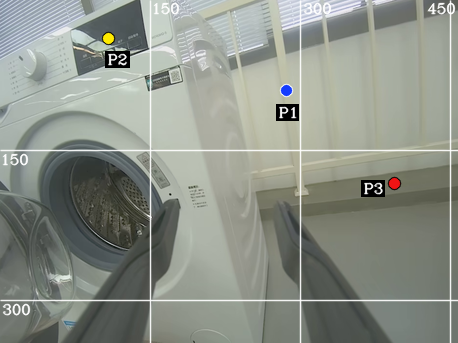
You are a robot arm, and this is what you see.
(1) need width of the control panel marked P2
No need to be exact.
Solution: Edge to edge, the control panel marked P2 spans 3 inches.
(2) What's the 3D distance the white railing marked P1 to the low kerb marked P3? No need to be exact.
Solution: The direct distance between the white railing marked P1 and the low kerb marked P3 works out to 28 inches.
